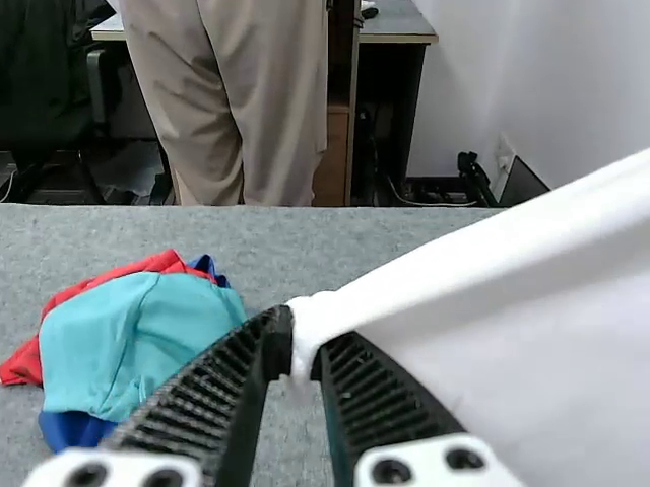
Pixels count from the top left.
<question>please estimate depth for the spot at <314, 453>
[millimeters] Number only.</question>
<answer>381</answer>
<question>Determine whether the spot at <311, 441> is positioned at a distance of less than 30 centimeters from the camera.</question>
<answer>Nope</answer>
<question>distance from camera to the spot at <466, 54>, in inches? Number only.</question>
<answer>61.4</answer>
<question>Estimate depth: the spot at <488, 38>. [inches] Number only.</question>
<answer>58.9</answer>
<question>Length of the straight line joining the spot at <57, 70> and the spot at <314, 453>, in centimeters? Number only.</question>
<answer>166.6</answer>
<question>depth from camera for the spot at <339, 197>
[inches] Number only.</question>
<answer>56.2</answer>
